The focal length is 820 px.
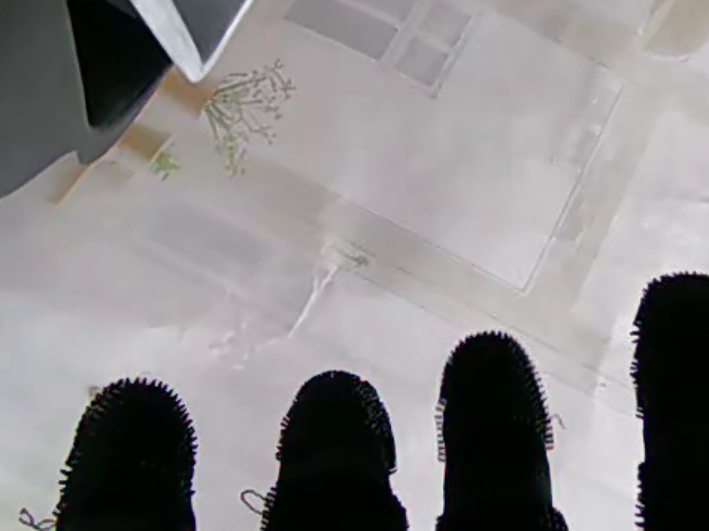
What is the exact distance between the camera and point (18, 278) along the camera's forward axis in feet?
2.227

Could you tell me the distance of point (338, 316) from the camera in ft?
2.171

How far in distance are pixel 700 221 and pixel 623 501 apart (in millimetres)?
250

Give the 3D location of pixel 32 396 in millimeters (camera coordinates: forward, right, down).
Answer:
(665, -228, 94)

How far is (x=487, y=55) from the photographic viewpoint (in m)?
0.700

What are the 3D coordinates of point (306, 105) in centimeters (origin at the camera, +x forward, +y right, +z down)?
(70.0, -3.6, -13.5)

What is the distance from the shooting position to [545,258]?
2.194ft

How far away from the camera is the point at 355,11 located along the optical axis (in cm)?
71.5

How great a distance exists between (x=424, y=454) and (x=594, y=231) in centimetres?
23.0

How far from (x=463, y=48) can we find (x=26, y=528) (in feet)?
1.633

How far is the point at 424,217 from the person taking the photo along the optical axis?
2.211 feet

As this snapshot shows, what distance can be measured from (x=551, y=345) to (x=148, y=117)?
15.06 inches

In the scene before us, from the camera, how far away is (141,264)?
67.7cm

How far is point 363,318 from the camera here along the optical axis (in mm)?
661

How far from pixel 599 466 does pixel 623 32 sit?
1.264 ft

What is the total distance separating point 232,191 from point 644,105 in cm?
36.3

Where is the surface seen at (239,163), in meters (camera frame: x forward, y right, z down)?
(0.693, -0.089, -0.084)

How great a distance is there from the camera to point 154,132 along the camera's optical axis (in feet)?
2.333
